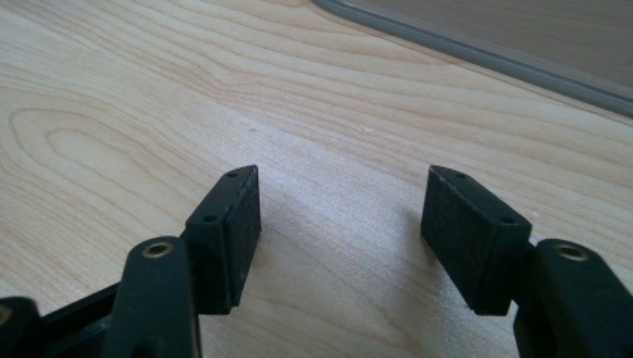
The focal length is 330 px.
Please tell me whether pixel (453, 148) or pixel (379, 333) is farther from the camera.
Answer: pixel (453, 148)
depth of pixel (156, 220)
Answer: 0.109 m
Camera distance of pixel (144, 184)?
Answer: 0.116 m
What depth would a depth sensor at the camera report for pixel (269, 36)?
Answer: 0.156 m
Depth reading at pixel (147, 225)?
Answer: 0.108 m
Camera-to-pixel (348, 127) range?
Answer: 0.128 m
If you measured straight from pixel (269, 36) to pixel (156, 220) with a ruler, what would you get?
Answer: 0.100 m
